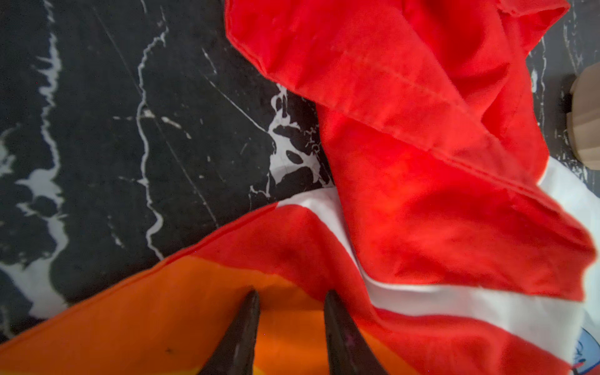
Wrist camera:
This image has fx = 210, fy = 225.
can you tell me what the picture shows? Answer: it's a close-up of a rumpled red, white and orange piece of fabric lying on a black surface with white veins, with two dark gripper tips at the bottom edge.
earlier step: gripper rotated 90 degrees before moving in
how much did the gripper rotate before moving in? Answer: it rotated 90 degrees.
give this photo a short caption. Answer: a gripper reaching toward a crumpled, brightly colored cloth on a dark veined surface.
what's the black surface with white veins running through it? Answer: a marble-look surface
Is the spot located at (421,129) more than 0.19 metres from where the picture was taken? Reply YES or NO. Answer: NO
